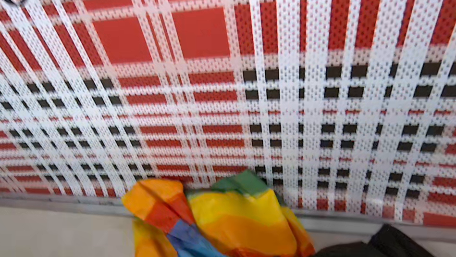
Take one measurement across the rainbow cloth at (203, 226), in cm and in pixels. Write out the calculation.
Actual size ≈ 26.8 cm
Edge pixels: (135, 254), (277, 198)
Apparent size = √((277 - 135)² + (254 - 198)²) = 153 px
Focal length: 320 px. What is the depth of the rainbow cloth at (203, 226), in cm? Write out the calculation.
Depth = focal length × actual size / apparent size = 320 × 26.8 / 153 = 56.1 cm
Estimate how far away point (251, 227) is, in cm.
54.8
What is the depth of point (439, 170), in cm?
49.5
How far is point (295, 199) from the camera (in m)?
0.62
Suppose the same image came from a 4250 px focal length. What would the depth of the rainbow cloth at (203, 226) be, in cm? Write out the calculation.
Depth = focal length × actual size / apparent size = 4250 × 26.8 / 153 = 744.4 cm
